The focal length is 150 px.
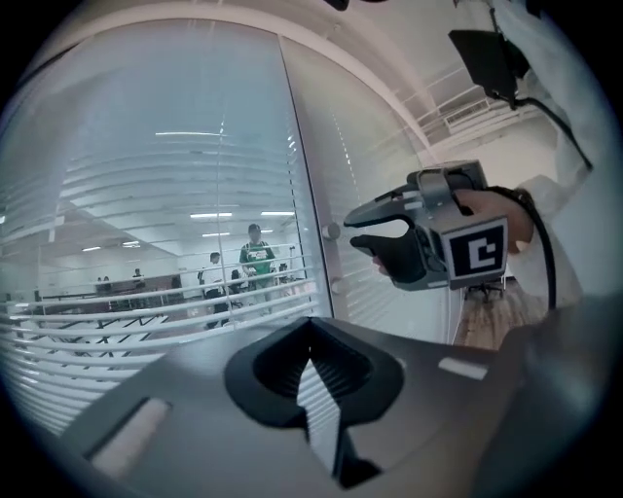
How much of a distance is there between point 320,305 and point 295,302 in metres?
0.05

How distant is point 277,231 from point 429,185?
21.7 centimetres

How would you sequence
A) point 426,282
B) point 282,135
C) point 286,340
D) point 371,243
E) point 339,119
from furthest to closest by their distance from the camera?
point 339,119, point 282,135, point 371,243, point 426,282, point 286,340

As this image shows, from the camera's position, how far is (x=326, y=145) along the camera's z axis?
1.031ft

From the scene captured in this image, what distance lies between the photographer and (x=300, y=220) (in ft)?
0.84

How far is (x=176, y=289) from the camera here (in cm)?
15.0

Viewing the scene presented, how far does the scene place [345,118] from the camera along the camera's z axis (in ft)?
1.28

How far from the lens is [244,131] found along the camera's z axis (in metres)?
0.22

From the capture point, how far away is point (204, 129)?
18.2 centimetres

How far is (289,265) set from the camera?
0.24 metres

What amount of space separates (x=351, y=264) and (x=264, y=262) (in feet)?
0.59

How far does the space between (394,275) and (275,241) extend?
17.8 centimetres

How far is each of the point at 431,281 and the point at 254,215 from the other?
257 millimetres

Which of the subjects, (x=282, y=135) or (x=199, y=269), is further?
(x=282, y=135)

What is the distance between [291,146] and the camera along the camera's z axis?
266mm

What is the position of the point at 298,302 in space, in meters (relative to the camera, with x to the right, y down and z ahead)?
(-0.019, 0.090, 0.237)

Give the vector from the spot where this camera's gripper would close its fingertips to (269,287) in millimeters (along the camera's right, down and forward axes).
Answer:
(-70, 7, 107)

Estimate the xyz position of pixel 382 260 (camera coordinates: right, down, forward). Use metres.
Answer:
(0.087, 0.015, 0.167)

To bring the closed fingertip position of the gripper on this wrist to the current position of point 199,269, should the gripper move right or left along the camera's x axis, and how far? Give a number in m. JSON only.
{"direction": "left", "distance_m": 0.156}

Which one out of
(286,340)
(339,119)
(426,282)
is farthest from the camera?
(339,119)

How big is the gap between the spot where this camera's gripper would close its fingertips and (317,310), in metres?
0.15

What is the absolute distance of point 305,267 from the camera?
25.0 cm

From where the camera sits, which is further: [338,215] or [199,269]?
[338,215]

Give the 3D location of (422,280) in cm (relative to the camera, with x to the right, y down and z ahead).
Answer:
(12.7, 3.6, 13.9)

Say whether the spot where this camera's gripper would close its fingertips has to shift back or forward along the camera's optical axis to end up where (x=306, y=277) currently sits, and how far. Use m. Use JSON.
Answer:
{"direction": "forward", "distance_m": 0.140}

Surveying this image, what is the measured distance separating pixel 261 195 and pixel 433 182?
0.24 metres

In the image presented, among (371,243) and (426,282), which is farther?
(371,243)
